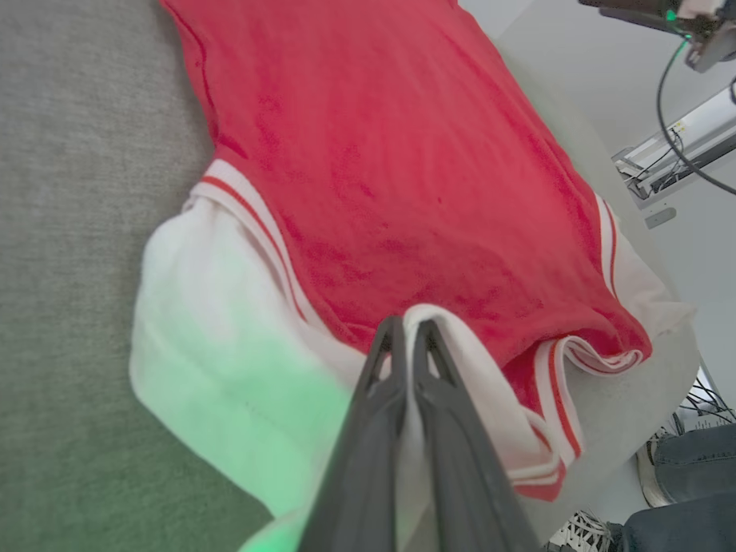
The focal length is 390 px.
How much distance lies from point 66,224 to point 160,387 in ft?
0.177

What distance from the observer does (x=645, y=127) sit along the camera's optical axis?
3.822ft

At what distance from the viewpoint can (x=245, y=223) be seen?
0.411 ft

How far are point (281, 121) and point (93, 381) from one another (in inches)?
4.46

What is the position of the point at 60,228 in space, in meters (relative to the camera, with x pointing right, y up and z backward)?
(-0.086, 0.013, -0.117)

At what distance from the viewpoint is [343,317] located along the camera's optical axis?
0.145 m

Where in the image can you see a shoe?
(579, 539)

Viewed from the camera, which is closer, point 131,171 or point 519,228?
point 131,171

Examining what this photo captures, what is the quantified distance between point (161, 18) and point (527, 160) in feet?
0.790

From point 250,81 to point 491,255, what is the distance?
14.0cm

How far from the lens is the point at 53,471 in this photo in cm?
10.3

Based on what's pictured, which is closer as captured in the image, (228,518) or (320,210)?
(228,518)

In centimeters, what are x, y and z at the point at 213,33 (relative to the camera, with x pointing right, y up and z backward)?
(-6.2, 9.8, -16.2)

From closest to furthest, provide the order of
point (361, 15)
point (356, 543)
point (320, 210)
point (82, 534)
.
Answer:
point (356, 543), point (82, 534), point (320, 210), point (361, 15)

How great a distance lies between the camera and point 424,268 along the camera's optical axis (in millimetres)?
179

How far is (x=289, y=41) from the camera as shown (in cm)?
18.5

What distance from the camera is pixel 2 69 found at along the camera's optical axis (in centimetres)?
12.2

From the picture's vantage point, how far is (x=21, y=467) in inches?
3.95
